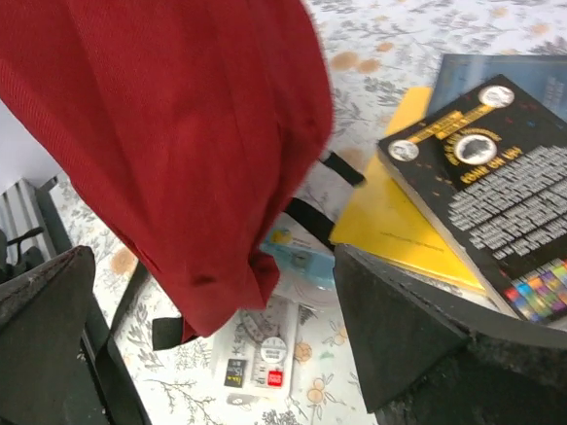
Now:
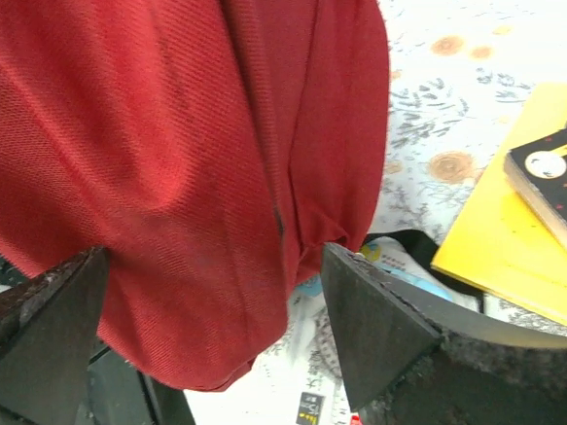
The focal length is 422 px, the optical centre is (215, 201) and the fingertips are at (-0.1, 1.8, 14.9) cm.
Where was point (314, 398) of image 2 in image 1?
[239, 362]
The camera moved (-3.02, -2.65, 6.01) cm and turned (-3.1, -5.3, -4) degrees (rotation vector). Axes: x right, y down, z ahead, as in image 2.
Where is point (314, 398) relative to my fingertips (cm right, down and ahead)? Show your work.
Match in image 1: (239, 362)
Lens distortion: small
Without the rotation = (239, 362) rotated by (3.1, 5.3, 4) degrees = (267, 340)
Disparity in y = 340 - 398 = -58 px
Pixels from centre = 340 - 201 = 139 px
Depth = (focal length * move down - pixels from centre * move ahead) / disparity = (422 * (-2.65) - 139 * 6.01) / (-58) = (-1118.3 - 835.39) / (-58) = -1953.69 / (-58) = 33.7 cm
Right of the camera = (x - centre x) * depth / focal length = (314 - 215) * 33.7 / 422 = 7.9 cm
Down from the camera = (y - centre y) * depth / focal length = (398 - 201) * 33.7 / 422 = 15.7 cm
From the fingertips = (right, down, depth) - fingertips = (7.9, 15.7, 33.7) - (-0.1, 1.8, 14.9) = (8.0, 13.9, 18.8) cm
Between the fingers? no
